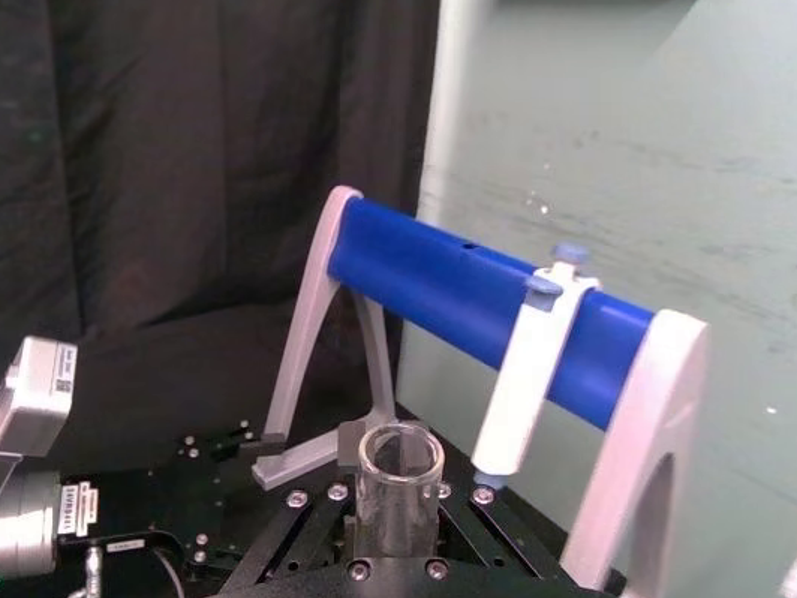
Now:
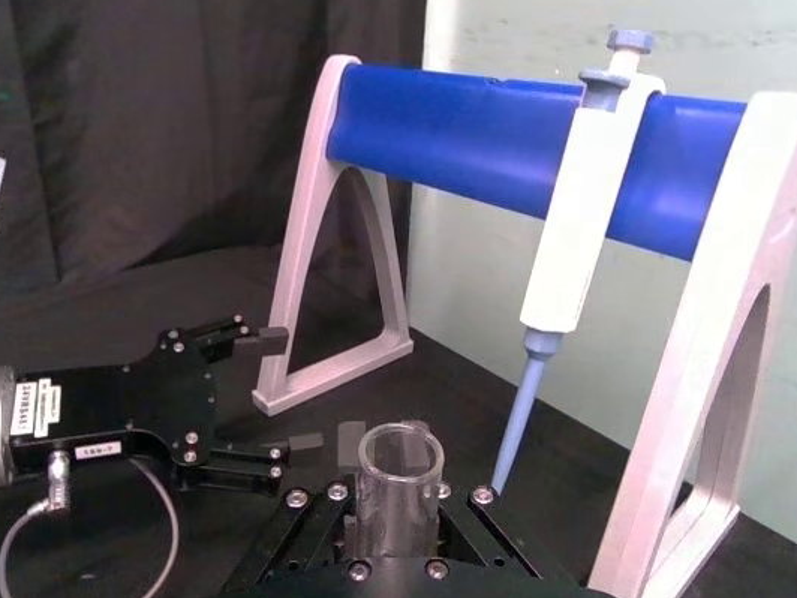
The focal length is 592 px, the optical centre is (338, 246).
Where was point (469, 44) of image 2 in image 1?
[469, 132]
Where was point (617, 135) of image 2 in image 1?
[553, 331]
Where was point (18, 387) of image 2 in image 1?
[64, 489]
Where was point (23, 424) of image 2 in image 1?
[67, 524]
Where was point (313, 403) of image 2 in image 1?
[305, 478]
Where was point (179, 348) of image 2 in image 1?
[194, 454]
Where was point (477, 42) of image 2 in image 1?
[476, 132]
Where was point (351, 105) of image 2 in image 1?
[350, 237]
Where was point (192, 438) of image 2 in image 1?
[202, 539]
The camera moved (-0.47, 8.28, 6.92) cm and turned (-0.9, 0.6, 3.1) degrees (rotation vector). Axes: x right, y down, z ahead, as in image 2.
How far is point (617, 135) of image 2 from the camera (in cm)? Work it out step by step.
In image 1: (553, 331)
Lens distortion: small
Without the rotation = (553, 331) rotated by (0.9, -0.6, -3.1) degrees = (550, 310)
Shift in y = 310 - 135 = 175 px
Pixels from centre = 310 - 246 = 64 px
Depth = (focal length · move down - pixels from centre · move ahead) / shift = (592 · 8.28 - 64 · 6.92) / 175 = (4901.76 - 442.88) / 175 = 4458.88 / 175 = 25.5 cm
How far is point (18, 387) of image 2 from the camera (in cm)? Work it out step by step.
In image 1: (64, 489)
Lens distortion: small
Without the rotation = (64, 489) rotated by (0.9, -0.6, -3.1) degrees = (72, 494)
Shift in y = 494 - 387 = 107 px
Pixels from centre = 494 - 246 = 248 px
Depth = (focal length · move down - pixels from centre · move ahead) / shift = (592 · 8.28 - 248 · 6.92) / 107 = (4901.76 - 1716.16) / 107 = 3185.6 / 107 = 29.8 cm
